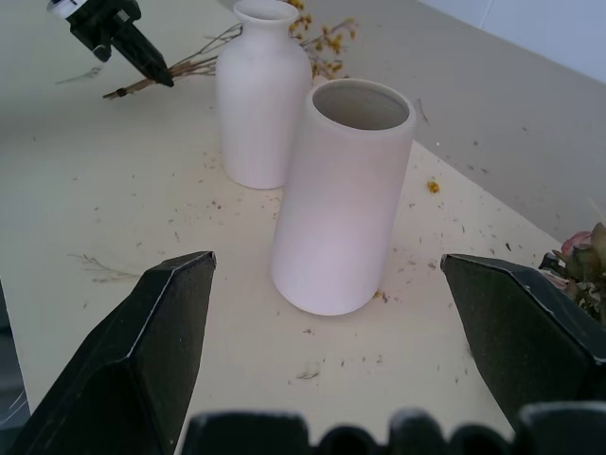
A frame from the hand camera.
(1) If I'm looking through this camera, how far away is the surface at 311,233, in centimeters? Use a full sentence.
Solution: Measured from the camera, the surface at 311,233 is 22.4 cm away.
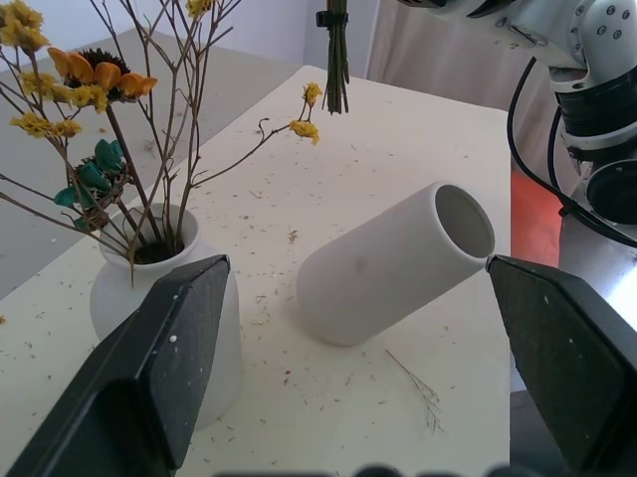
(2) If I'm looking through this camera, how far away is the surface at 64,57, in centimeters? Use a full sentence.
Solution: Measured from the camera, the surface at 64,57 is 13.7 cm away.
